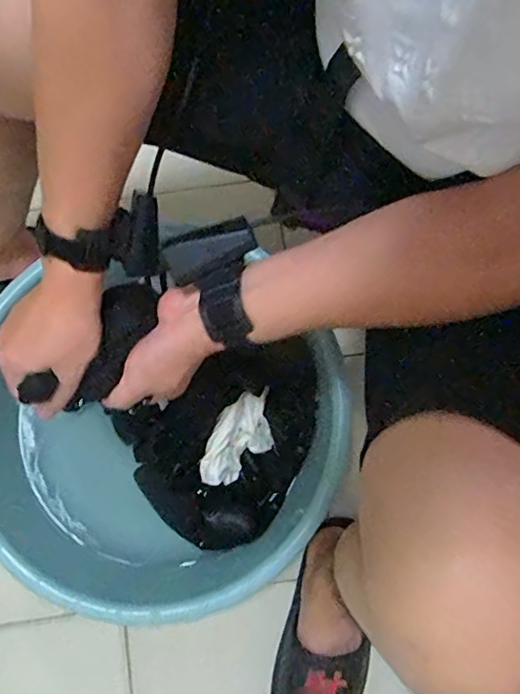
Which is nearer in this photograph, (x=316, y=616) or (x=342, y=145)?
(x=342, y=145)

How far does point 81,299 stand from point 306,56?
0.299 metres

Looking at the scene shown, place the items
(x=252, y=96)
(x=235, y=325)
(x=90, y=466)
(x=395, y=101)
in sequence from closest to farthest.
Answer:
(x=395, y=101)
(x=235, y=325)
(x=252, y=96)
(x=90, y=466)

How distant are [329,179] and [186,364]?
230 mm

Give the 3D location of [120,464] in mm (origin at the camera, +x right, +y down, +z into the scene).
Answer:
(-189, 160, 741)

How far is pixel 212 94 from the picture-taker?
50.8cm

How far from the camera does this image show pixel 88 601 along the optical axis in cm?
58.8

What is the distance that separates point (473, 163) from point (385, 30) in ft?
0.328

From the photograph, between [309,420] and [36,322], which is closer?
[36,322]

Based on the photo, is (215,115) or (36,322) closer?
(36,322)

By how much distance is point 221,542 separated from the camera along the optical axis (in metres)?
0.686

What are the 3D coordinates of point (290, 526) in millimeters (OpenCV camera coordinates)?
(34, 204, 621)

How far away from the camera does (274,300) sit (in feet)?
1.309

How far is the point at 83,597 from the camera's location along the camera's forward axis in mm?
590

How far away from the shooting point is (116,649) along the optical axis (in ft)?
2.554

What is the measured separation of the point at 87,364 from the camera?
462 mm

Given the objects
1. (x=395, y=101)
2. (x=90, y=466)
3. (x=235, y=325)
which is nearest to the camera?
(x=395, y=101)

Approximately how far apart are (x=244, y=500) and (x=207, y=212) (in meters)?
0.465

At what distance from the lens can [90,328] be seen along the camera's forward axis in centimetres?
45.2

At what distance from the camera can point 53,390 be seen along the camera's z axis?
1.501ft

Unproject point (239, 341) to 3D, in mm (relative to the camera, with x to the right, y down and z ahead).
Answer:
(-16, -4, 423)

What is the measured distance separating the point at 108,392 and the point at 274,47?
1.130 feet

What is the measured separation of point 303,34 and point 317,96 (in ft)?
0.177
